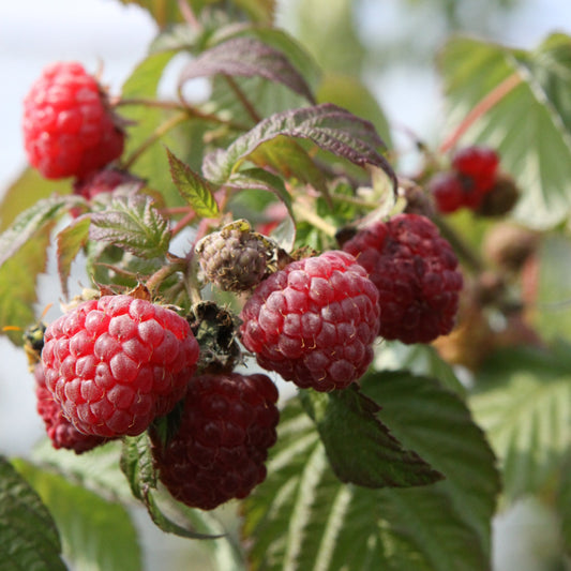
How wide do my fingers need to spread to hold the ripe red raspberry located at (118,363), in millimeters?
20 millimeters
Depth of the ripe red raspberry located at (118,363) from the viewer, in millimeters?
154 millimeters
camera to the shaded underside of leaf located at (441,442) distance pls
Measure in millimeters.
217 millimeters
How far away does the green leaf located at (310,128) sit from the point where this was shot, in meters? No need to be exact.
0.17 meters
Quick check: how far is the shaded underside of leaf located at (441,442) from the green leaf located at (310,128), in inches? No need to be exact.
3 inches
